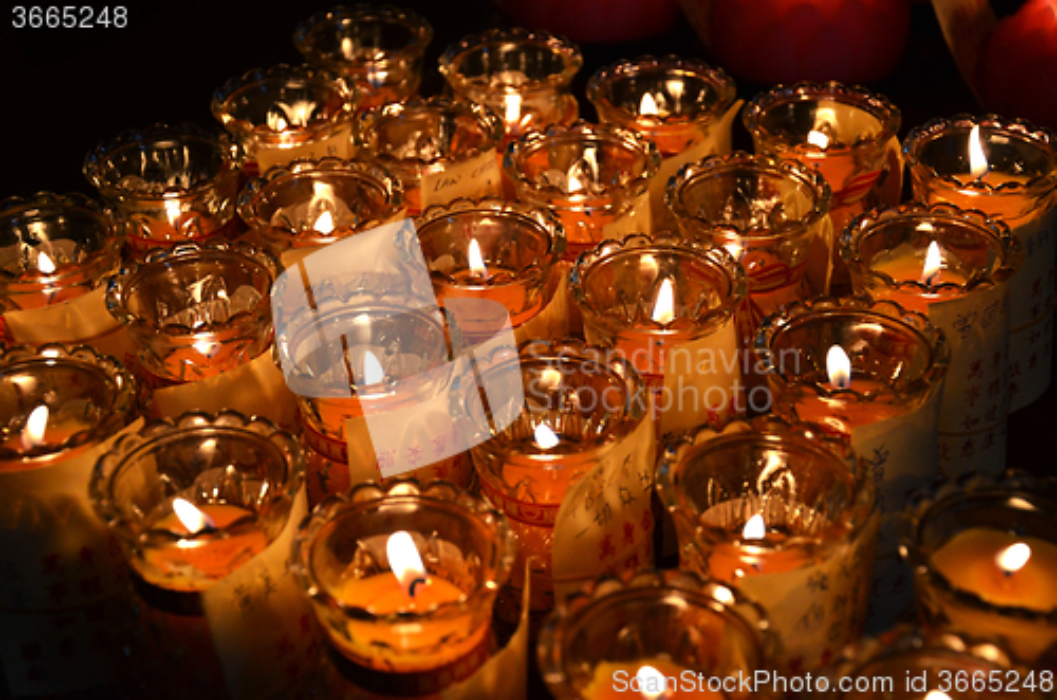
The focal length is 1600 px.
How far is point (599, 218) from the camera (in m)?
0.630
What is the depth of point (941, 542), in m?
0.487
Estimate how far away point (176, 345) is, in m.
0.561
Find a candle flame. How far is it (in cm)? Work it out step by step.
Location: (406, 563)
Edges: (396, 533), (413, 597)
Size in pixels = sqrt((413 - 396)^2 + (597 - 533)^2) = 66 px
Physical size: about 2.0 cm
Depth = focal length * physical size / size in pixels = 1600 * 2.0 / 66 = 48.5 cm
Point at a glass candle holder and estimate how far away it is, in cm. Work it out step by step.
Location: (565, 464)
Edges: (552, 343), (578, 584)
Size in pixels = sqrt((578 - 552)^2 + (584 - 343)^2) = 242 px
Physical size: about 8.0 cm
Depth = focal length * physical size / size in pixels = 1600 * 8.0 / 242 = 52.9 cm
